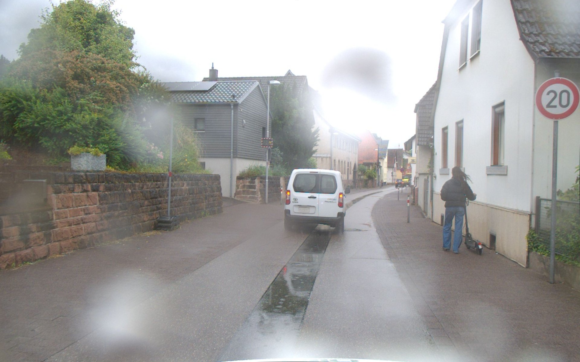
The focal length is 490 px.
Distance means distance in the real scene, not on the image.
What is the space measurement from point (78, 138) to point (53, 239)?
392 cm

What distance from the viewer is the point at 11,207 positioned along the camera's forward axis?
8956mm

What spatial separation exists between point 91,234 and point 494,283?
7369mm

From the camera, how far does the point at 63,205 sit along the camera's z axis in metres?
8.76

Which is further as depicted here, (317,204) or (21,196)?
(317,204)

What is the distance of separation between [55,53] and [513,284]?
11907mm

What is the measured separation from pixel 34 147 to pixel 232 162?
14882 mm

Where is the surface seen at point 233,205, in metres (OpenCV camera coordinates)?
(-2.99, 1.27, 23.61)

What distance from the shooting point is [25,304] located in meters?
5.73

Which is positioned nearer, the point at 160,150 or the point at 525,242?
the point at 525,242

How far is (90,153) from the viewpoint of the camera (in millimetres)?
10687

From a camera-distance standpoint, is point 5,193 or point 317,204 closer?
point 5,193

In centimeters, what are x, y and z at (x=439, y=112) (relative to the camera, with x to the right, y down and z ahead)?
(501, -217, 1693)

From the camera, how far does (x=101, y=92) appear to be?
14.1 m

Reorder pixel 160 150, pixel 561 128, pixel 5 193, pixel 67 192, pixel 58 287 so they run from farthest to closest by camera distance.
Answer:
pixel 160 150 → pixel 5 193 → pixel 67 192 → pixel 561 128 → pixel 58 287

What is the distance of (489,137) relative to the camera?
36.5 ft

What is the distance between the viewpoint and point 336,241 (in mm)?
13655

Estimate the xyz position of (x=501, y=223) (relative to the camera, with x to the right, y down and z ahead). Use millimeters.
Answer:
(4221, 875, 9944)

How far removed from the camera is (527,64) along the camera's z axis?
8.82m

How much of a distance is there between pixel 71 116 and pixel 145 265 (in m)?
5.52

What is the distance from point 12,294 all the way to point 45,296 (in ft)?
1.68

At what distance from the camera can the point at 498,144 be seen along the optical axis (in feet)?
35.2

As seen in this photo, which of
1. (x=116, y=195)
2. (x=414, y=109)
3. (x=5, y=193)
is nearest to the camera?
(x=5, y=193)
